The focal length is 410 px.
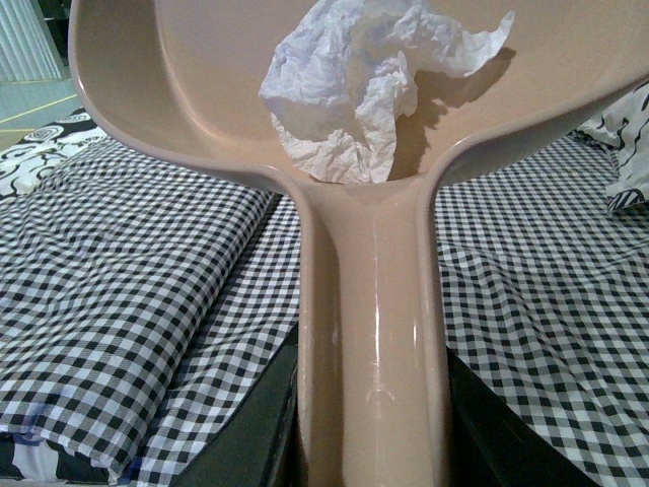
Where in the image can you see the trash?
(355,86)

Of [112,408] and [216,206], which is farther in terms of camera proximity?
[216,206]

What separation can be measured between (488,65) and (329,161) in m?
0.076

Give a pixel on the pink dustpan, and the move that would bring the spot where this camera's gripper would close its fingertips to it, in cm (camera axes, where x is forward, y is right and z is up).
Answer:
(183, 90), offset (9.3, -7.7, 9.8)

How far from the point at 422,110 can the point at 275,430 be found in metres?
0.126

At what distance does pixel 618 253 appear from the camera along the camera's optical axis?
61.9 centimetres

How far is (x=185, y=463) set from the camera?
0.401 m

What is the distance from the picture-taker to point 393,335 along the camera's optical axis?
84mm

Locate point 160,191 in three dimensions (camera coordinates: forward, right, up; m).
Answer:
(0.741, -0.300, 0.106)

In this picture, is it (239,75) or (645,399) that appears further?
(645,399)

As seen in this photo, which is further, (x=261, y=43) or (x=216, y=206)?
(x=216, y=206)

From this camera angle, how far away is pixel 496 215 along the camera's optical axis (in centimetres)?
76.2

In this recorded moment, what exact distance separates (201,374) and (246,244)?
1.028 feet

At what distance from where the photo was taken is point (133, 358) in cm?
42.6

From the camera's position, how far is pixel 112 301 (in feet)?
1.550

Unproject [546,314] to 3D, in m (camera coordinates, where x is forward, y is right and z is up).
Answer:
(0.516, 0.285, -0.083)

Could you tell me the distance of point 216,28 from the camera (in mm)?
196

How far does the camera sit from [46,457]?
364 mm

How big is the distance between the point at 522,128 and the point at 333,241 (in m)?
0.048
